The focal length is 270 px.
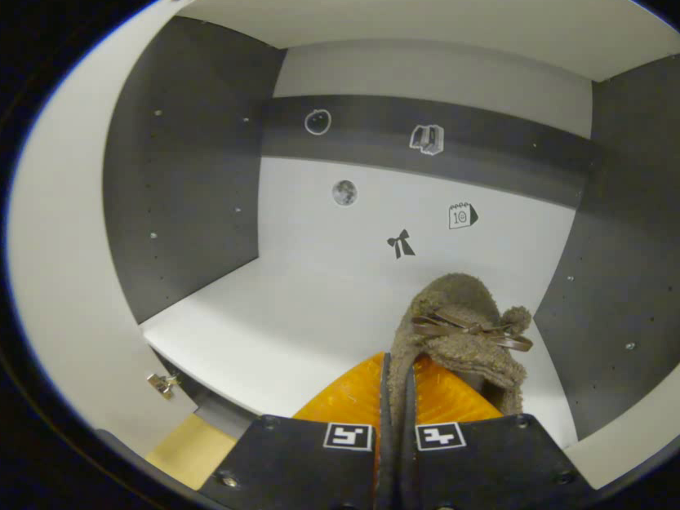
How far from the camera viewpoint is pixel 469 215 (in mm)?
312

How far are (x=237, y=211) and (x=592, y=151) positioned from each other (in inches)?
20.82

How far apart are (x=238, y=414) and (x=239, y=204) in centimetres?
38.0

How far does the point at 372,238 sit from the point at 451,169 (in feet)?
0.524

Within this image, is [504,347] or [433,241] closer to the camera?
[504,347]

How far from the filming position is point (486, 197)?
29.4cm

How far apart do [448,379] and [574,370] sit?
0.213 metres

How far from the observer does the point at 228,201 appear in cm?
36.7

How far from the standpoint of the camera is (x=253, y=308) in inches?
13.26

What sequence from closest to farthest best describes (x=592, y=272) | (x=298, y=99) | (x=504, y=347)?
1. (x=504, y=347)
2. (x=592, y=272)
3. (x=298, y=99)

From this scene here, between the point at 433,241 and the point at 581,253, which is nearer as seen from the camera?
the point at 581,253

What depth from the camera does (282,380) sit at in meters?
0.222

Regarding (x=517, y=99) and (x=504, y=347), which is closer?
(x=504, y=347)

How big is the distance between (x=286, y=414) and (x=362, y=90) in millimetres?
441

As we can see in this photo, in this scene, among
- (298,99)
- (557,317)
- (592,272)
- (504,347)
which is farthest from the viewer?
(298,99)

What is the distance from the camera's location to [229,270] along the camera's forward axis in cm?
40.9

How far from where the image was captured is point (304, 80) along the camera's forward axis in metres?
0.330

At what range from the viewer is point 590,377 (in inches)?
5.16

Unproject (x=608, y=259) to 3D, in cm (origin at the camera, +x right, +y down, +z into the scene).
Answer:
(26.2, 0.7, 15.6)

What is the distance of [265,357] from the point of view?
25.2 centimetres

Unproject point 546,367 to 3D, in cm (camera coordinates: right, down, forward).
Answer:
(24.2, 16.4, 21.7)

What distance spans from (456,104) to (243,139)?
0.313 metres

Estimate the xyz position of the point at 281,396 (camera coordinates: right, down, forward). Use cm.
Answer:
(-6.1, 14.4, 20.2)
